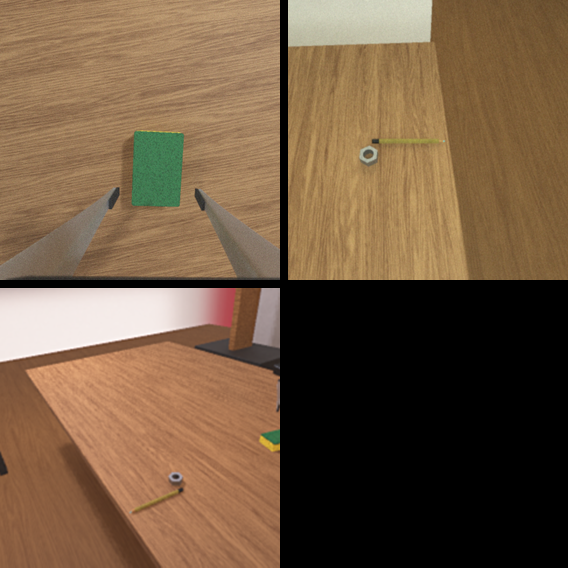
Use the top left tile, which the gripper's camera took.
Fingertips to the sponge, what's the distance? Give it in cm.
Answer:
6.4 cm
